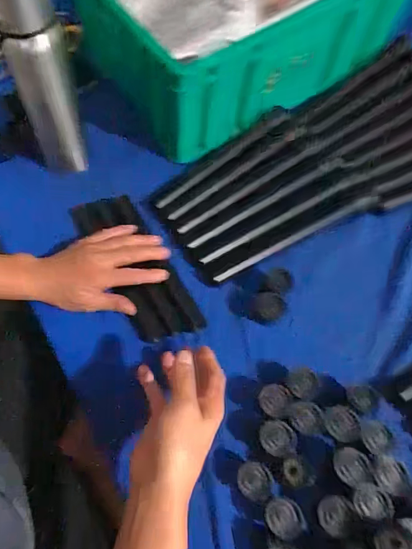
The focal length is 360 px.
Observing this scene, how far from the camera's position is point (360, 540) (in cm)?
33.5

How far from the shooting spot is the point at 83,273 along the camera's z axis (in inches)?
16.18

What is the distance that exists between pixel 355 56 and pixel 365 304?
0.382 m

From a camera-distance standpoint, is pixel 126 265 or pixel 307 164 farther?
pixel 307 164

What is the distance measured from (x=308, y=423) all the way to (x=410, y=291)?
0.750 feet

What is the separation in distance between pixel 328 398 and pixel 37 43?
492mm

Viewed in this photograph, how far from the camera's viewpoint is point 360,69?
26.15 inches

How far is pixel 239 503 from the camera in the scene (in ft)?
1.191

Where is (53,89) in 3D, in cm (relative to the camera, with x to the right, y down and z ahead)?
(-19.3, -21.8, 45.8)

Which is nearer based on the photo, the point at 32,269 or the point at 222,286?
the point at 32,269

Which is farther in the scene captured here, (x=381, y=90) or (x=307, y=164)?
(x=381, y=90)

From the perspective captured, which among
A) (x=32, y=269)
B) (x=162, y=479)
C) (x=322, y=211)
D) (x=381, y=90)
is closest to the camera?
(x=162, y=479)

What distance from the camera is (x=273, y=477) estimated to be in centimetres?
36.1

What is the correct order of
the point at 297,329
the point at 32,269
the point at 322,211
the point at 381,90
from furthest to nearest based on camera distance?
the point at 381,90
the point at 322,211
the point at 297,329
the point at 32,269

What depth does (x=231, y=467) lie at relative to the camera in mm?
373

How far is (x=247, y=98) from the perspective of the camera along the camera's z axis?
0.564 metres

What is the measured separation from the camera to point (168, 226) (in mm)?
509

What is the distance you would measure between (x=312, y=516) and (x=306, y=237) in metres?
0.331

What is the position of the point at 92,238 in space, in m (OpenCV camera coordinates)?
(-0.149, -0.039, 0.452)

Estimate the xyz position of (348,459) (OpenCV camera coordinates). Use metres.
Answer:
(0.141, 0.195, 0.375)

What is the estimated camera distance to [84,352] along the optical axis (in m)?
0.434

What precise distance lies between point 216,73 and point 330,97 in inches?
8.80

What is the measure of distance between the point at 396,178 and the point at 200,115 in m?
0.281
